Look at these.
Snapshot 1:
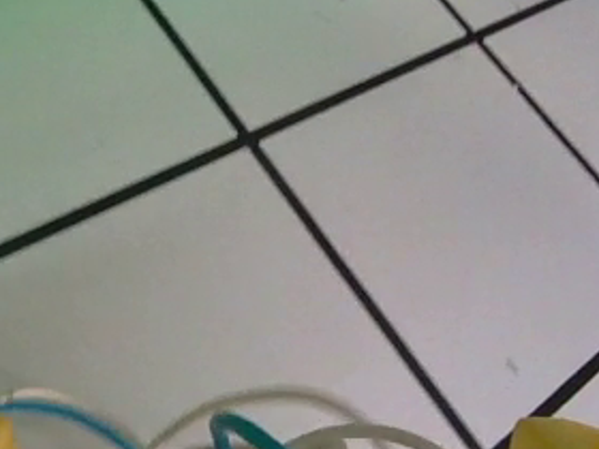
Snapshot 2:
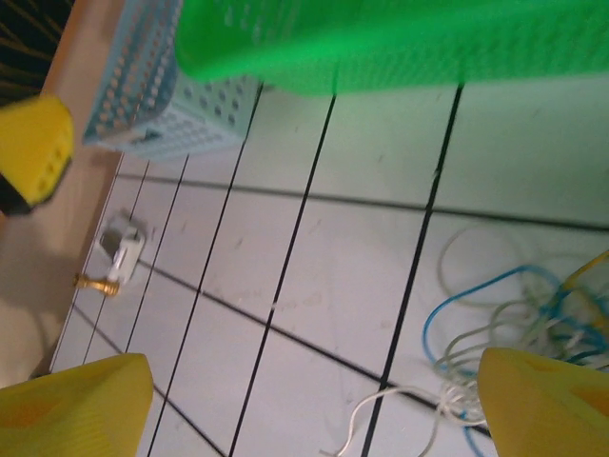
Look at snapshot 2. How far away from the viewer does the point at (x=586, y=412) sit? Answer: roughly 6.1cm
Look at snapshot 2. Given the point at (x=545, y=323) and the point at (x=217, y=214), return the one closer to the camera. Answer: the point at (x=545, y=323)
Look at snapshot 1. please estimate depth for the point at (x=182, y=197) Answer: roughly 21.0cm
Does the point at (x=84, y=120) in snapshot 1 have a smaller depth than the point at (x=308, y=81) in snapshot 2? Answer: yes
